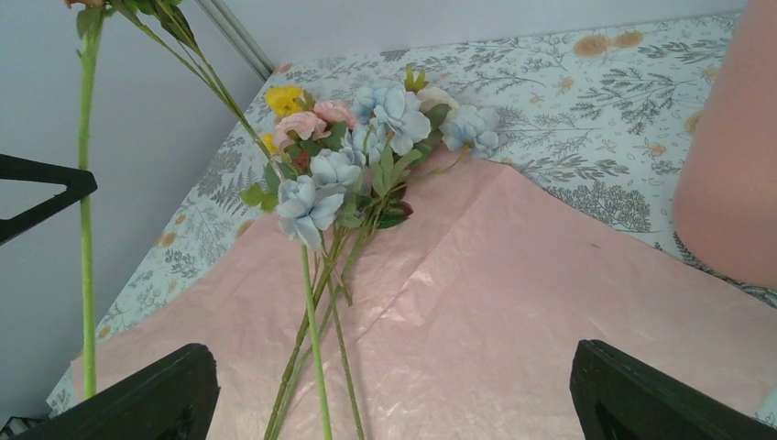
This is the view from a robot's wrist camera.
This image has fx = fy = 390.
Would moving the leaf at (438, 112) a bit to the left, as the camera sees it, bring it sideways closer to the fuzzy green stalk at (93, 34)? yes
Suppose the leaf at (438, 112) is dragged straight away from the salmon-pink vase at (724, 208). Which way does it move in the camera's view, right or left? left
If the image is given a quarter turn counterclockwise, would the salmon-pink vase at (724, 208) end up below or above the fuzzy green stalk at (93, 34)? above
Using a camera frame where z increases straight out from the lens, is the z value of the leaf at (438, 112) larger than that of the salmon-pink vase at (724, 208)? yes
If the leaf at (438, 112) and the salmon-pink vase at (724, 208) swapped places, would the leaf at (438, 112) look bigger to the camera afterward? yes
